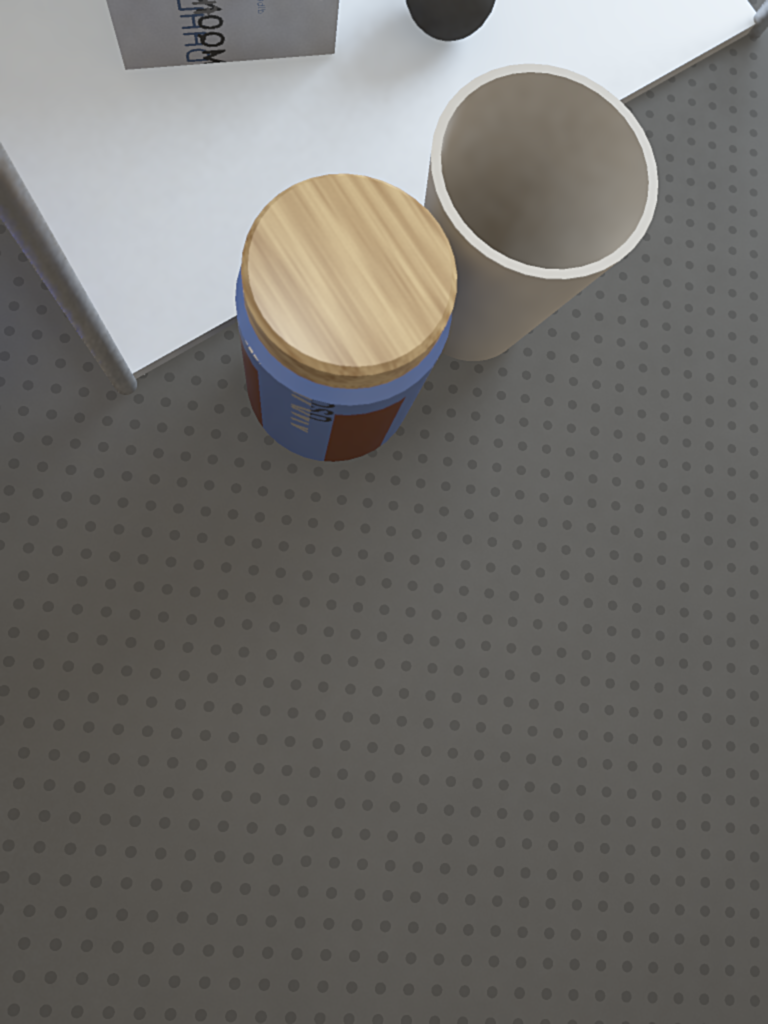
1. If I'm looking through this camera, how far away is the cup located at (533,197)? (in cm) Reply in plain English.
Roughly 27.9 cm from the viewpoint.
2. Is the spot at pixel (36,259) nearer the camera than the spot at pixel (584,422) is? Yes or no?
yes
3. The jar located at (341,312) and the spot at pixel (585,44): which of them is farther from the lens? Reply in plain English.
The spot at pixel (585,44) sits farther back.
